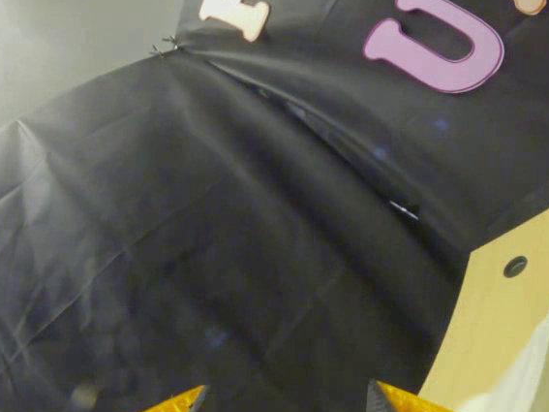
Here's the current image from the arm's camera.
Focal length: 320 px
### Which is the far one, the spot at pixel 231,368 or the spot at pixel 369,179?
The spot at pixel 369,179

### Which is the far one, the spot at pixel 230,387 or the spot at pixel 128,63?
The spot at pixel 128,63

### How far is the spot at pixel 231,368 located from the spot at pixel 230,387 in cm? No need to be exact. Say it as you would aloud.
Four centimetres

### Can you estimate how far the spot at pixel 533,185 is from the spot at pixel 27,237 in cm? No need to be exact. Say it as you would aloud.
One hundred thirty centimetres

